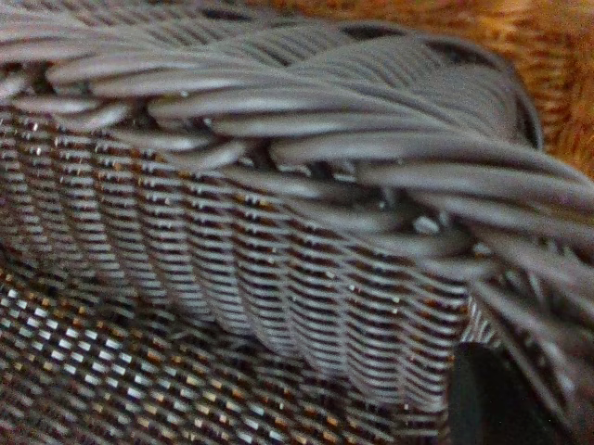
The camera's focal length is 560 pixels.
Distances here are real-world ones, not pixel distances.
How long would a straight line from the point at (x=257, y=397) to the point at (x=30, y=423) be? 10.6 centimeters.
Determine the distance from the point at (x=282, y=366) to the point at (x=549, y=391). 15.2 centimeters.
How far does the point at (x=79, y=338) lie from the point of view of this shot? 27.1 centimeters.
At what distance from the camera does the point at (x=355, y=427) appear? 22.8 centimeters.
